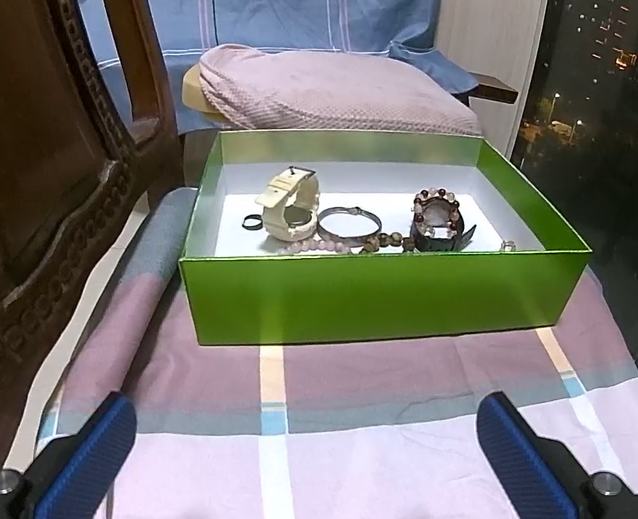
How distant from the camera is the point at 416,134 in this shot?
0.400 meters

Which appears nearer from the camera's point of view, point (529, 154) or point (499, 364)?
point (499, 364)

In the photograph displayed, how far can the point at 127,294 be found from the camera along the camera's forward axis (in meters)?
0.251

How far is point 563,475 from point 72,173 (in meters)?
0.263

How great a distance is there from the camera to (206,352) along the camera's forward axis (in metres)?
0.262

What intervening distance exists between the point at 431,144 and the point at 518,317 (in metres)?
0.205

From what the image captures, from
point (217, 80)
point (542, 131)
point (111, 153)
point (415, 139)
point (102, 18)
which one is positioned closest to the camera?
point (111, 153)

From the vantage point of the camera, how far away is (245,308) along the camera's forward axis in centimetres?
24.9

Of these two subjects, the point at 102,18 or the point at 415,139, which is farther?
the point at 102,18

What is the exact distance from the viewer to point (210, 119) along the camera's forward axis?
506 mm

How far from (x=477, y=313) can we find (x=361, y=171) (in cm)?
20.1

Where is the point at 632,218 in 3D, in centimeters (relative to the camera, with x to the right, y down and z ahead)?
(72.3, -10.2, 76.6)

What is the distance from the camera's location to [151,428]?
8.38 inches

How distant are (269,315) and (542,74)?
4.087 feet

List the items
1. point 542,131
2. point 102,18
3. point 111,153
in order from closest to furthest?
point 111,153 < point 102,18 < point 542,131

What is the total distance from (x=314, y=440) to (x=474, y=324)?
140mm

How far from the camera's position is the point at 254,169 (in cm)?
40.7

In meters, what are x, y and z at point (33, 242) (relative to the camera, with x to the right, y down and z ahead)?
(-0.143, -0.010, 0.176)

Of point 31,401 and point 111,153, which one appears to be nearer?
point 31,401

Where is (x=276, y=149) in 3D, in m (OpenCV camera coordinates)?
(-0.041, -0.107, 0.396)

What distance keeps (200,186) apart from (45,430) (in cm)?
19.7

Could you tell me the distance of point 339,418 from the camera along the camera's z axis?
0.756 ft

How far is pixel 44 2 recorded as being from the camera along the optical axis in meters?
0.169
